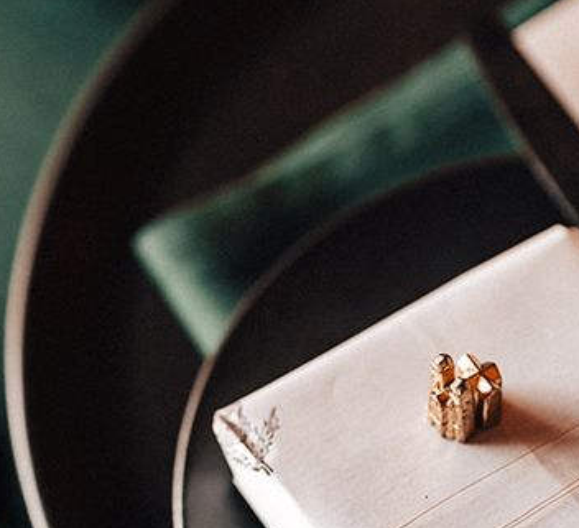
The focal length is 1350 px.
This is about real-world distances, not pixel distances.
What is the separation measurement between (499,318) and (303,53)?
203 mm

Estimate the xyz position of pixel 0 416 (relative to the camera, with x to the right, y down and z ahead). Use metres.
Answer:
(-0.11, 0.06, 0.51)

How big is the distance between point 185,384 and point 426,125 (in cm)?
13

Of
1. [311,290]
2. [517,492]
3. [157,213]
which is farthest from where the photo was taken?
[157,213]

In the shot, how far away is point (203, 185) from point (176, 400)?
10 centimetres

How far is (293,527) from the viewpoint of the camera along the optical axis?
1.18 feet

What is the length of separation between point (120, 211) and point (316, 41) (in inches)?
4.4

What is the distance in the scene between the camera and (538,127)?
0.47m

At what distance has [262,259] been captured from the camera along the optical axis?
49 centimetres

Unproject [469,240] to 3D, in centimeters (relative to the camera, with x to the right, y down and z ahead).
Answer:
(6, -1, 45)

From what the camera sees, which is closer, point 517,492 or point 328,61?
point 517,492

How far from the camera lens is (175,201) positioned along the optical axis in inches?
20.6

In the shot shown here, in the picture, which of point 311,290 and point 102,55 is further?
point 102,55

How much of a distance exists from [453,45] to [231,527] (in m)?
0.23

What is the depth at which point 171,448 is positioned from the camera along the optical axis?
18.0 inches

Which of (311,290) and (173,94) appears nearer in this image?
(311,290)

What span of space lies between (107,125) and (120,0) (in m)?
0.11

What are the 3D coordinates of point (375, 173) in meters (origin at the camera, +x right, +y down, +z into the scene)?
(0.03, -0.03, 0.50)

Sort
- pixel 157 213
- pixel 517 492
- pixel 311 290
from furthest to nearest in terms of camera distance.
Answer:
pixel 157 213 > pixel 311 290 > pixel 517 492

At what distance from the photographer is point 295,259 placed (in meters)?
0.44

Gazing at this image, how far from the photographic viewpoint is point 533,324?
39 centimetres

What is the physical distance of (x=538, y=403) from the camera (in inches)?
14.5

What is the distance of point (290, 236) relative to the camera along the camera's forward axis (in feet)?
1.62
